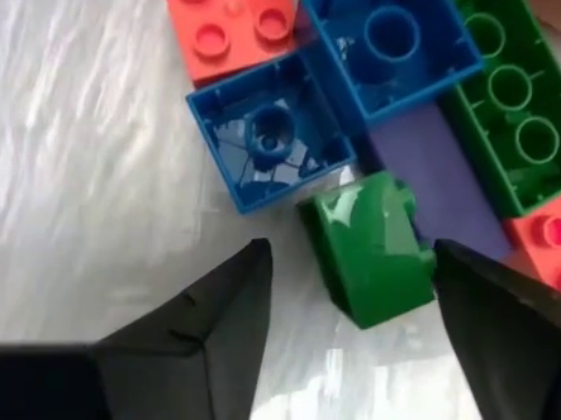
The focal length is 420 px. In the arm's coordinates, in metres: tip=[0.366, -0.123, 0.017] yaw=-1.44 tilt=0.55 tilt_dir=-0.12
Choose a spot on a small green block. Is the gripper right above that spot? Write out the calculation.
Small green block: at (370, 253)
Going straight down, the gripper lands at: (348, 263)
Offset right in the picture ≈ 0.002 m
Offset up in the picture ≈ 0.002 m
Picture right, in the arm's axes = (cos(yaw), sin(yaw)) = (cos(-1.44), sin(-1.44)) = (0.130, -0.991)
Picture up, in the arm's axes = (-sin(yaw), cos(yaw)) = (0.991, 0.130)
Move = offset right · picture right + offset up · picture up = 0.002 · (0.130, -0.991) + 0.002 · (0.991, 0.130) = (0.002, -0.002) m
Goal = tip + move = (0.366, -0.123) + (0.002, -0.002) = (0.368, -0.125) m
Distance to move = √(0.002² + (-0.002)²) = 0.003 m
Lined up (within 0.02 m)? 0.003 < 0.02, so yes
